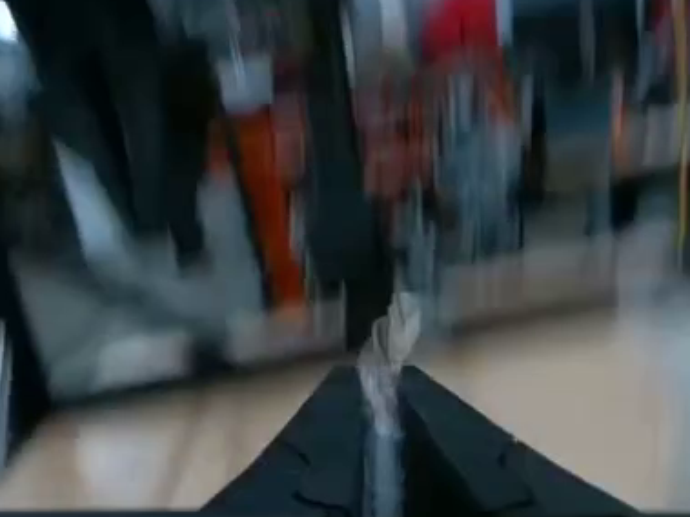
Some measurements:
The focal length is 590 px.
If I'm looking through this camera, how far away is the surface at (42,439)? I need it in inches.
22.3 in
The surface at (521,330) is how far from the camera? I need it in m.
0.589 m
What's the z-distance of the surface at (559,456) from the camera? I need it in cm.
38.7 cm
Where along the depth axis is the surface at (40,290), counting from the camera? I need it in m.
0.601 m
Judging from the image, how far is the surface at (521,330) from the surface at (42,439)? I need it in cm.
49.2 cm
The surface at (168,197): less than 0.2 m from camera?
no
